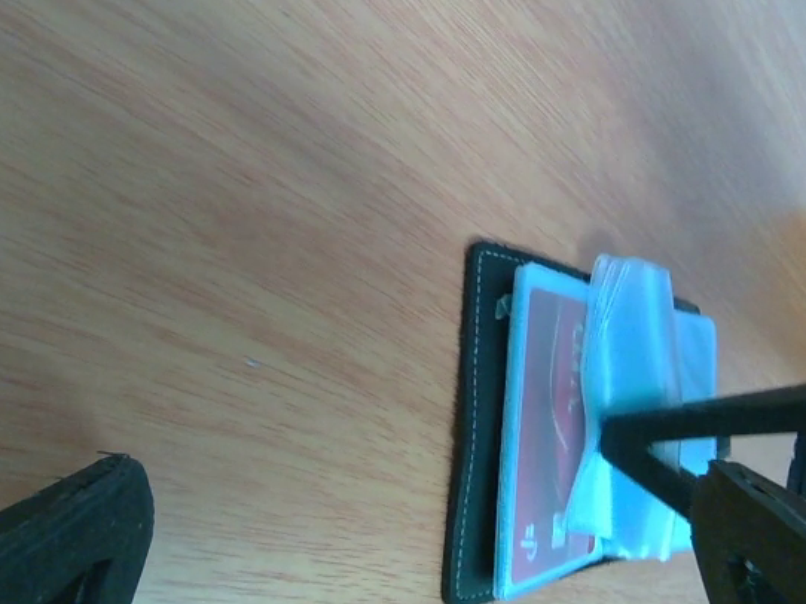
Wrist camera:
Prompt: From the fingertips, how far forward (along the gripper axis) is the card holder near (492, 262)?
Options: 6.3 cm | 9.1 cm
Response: 9.1 cm

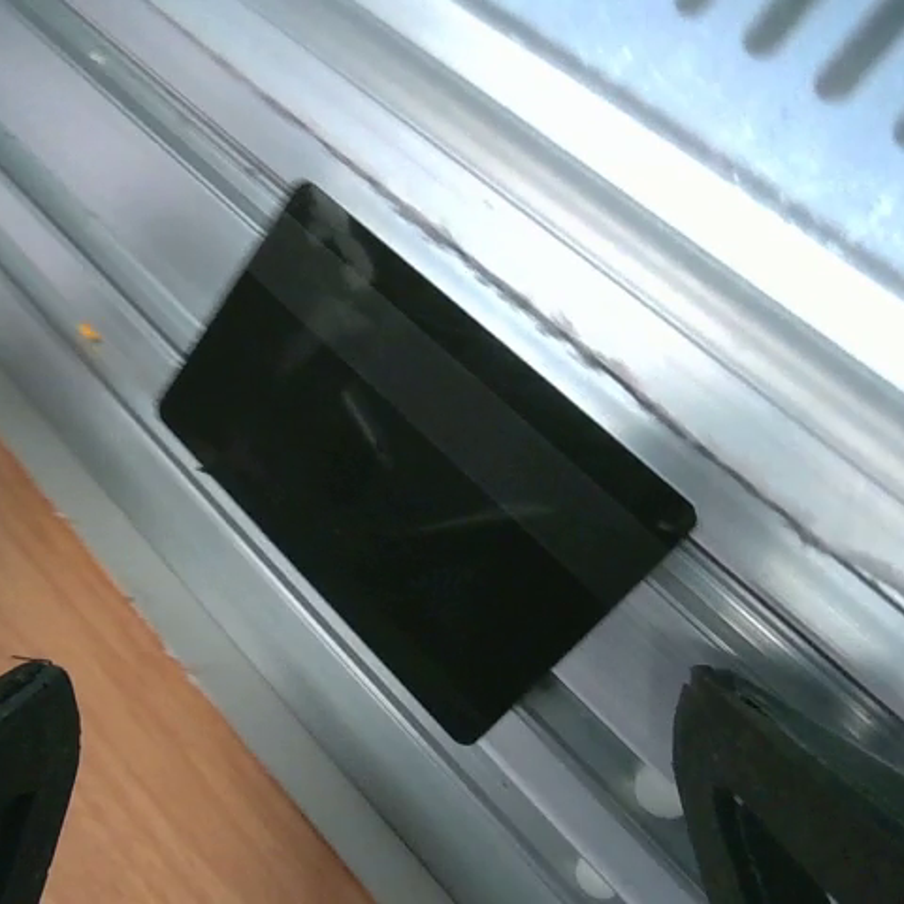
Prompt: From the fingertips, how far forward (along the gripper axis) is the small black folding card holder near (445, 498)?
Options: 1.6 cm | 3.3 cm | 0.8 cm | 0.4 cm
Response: 3.3 cm

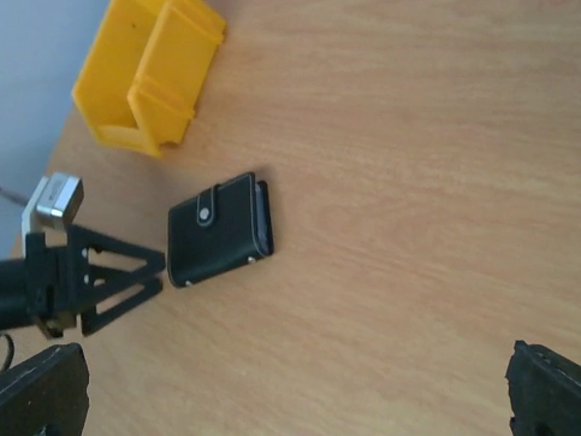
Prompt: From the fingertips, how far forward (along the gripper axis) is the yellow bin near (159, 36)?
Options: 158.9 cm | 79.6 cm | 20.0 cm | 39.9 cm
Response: 39.9 cm

